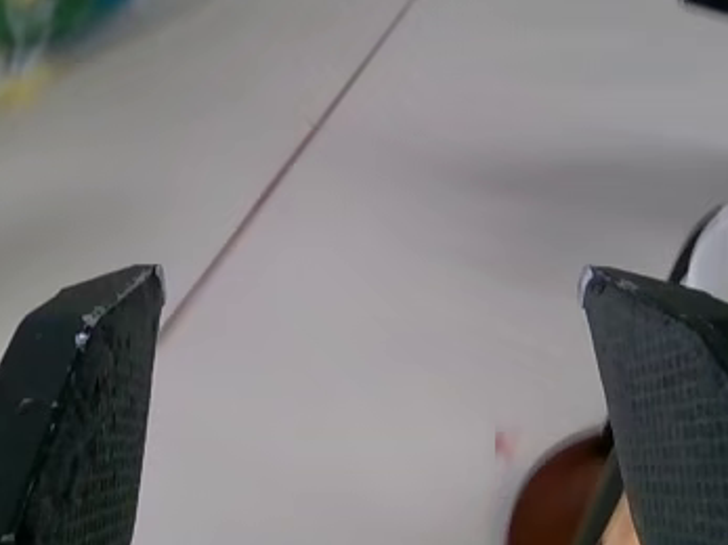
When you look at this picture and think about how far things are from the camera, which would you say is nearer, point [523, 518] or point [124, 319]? Point [124, 319]
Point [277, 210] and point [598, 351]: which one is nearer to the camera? Point [598, 351]
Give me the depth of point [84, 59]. 422 mm
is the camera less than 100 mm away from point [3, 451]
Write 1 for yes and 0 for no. 1
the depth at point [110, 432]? 78 mm
